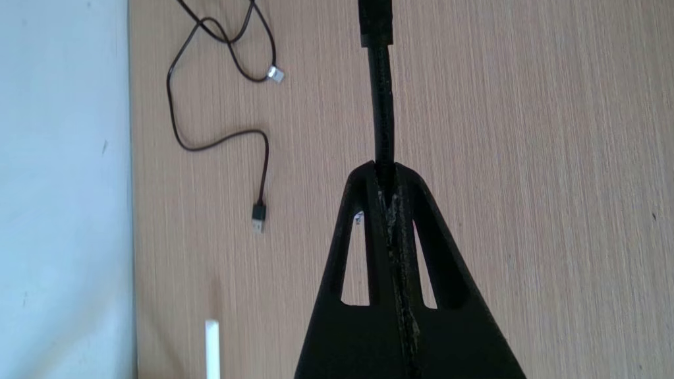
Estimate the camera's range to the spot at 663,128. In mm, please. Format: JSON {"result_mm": 288}
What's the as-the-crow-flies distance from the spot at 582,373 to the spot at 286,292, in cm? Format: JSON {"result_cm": 25.4}
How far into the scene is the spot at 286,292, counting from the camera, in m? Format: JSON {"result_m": 0.413}
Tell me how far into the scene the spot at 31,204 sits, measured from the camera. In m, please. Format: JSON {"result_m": 0.422}
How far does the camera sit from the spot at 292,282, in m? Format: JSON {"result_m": 0.411}
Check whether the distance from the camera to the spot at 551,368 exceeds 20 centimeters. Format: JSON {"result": true}
